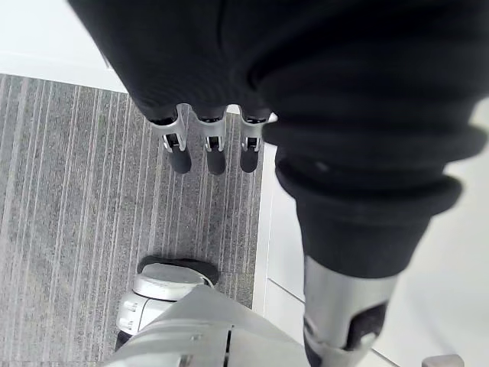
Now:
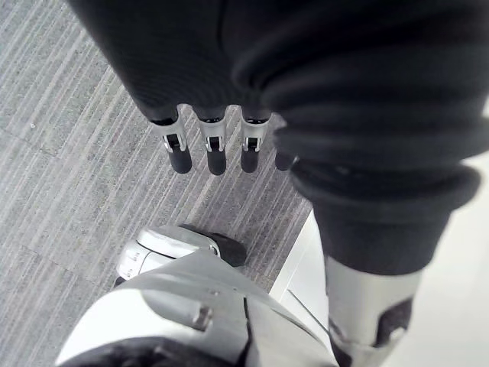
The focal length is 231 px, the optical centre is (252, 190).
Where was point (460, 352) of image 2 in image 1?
hidden
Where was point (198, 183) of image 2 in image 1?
[144, 216]
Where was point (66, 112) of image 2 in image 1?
out of view
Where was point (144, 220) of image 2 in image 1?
[103, 276]
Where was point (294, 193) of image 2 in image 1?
[239, 188]
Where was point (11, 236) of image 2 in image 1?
out of view
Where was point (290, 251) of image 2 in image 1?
[257, 241]
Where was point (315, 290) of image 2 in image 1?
[288, 269]
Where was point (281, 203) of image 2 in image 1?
[232, 202]
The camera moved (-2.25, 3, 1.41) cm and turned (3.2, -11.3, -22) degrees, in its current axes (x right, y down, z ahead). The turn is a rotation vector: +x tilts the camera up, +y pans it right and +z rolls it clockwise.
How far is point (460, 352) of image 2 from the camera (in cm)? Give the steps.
Match in image 1: hidden, so can't triangulate
Depth by eye: about 14.4 cm
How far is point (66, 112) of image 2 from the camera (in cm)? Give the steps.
Match in image 1: out of view, so can't triangulate
Depth by eye: about 52.4 cm
